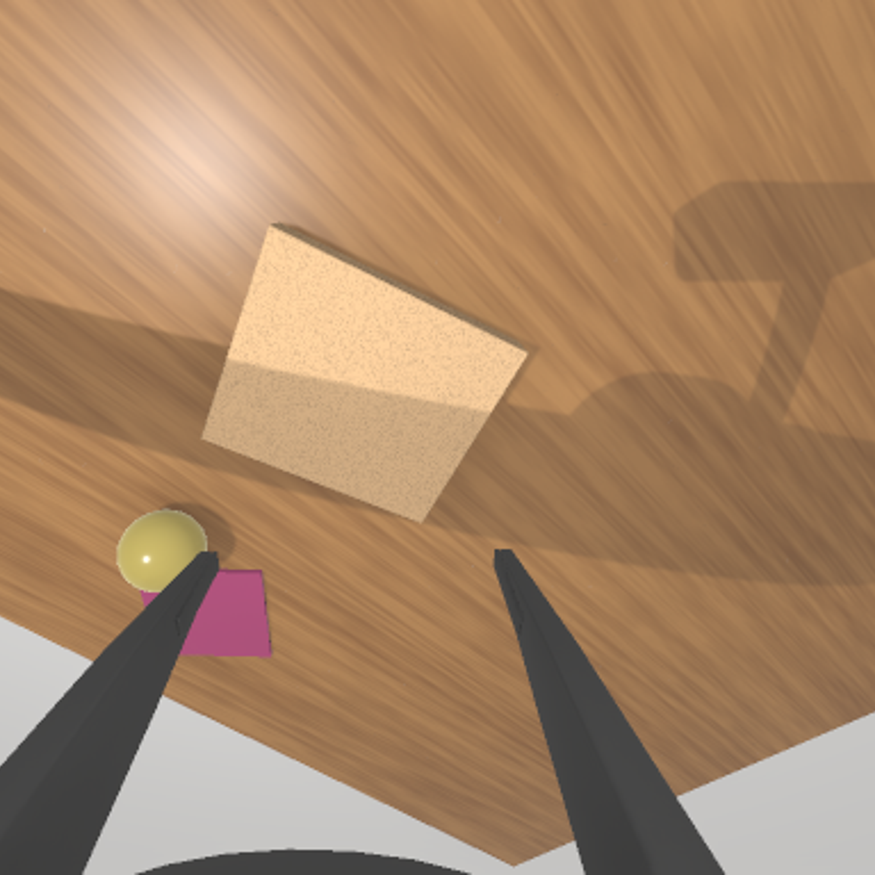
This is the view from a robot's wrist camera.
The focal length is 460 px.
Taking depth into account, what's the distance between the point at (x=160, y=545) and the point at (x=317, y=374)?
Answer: 15.5 cm
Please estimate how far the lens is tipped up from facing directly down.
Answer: 28°
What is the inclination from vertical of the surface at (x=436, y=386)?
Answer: 90°
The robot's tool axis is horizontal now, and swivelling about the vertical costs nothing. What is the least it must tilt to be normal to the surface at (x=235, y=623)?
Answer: 90°
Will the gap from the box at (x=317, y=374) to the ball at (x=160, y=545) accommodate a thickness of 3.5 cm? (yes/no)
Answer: yes
